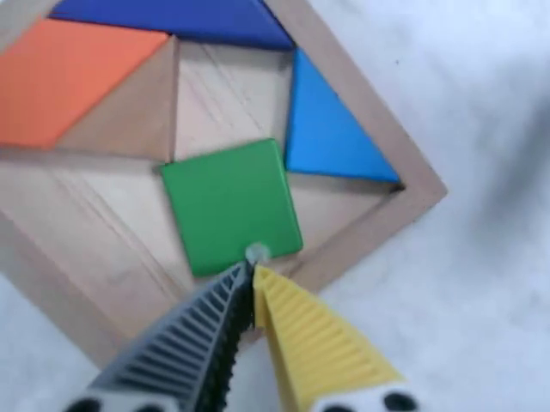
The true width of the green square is 0.037 m.
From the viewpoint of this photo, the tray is 0.114 m away.
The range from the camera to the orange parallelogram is 0.107 m.
